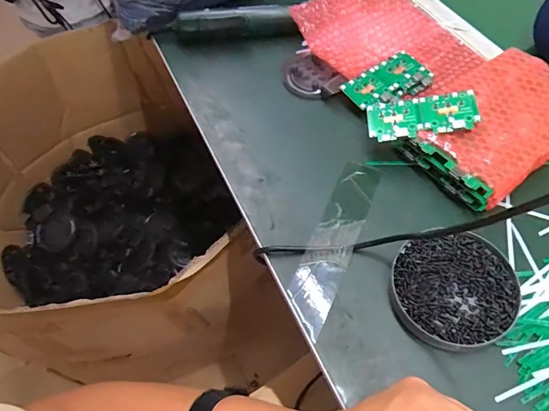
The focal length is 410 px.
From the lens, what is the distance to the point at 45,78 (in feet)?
2.753

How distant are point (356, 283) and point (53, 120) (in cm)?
82.2

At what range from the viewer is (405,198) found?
428mm

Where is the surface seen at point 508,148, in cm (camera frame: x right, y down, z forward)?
(24.8, -6.1, 41.0)

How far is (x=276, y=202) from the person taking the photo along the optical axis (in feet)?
1.484

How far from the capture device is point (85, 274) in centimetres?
91.2

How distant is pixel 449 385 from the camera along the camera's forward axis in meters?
0.331

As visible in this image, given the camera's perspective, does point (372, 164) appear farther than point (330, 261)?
Yes

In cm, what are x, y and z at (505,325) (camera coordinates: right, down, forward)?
(19.9, 10.3, 33.4)

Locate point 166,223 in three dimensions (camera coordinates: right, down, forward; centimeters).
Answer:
(-25.1, 4.3, 97.7)

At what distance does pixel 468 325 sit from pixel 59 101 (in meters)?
0.911

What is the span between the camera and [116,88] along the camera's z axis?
963 millimetres

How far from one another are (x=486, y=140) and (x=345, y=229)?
0.178 meters

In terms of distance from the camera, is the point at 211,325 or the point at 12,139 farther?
the point at 12,139

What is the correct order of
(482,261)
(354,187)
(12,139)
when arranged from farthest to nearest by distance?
(12,139) → (354,187) → (482,261)

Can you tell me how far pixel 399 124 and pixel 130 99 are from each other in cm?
77.9

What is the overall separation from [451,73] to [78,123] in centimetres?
82.0

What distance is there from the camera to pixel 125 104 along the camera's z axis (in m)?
1.031

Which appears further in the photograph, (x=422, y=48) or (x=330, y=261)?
(x=422, y=48)

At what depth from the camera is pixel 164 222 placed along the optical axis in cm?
98.3

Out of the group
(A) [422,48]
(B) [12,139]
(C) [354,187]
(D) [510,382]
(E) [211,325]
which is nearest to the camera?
(D) [510,382]

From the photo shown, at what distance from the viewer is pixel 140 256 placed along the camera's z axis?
37.53 inches
